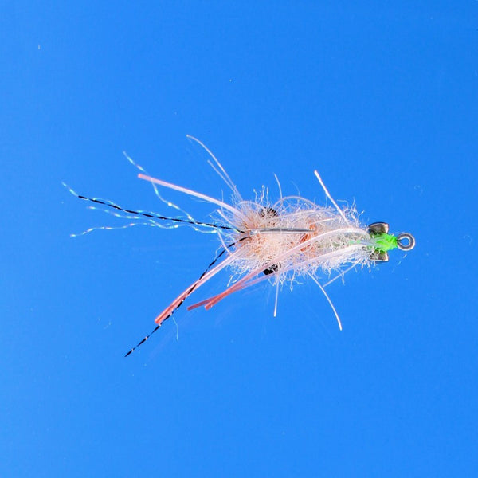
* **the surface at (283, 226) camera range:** 13.3 cm
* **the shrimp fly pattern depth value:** 13.2 cm
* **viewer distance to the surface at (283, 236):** 13.3 cm
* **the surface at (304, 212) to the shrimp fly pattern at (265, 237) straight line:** 0.9 cm
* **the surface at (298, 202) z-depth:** 13.5 cm
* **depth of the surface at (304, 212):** 13.4 cm
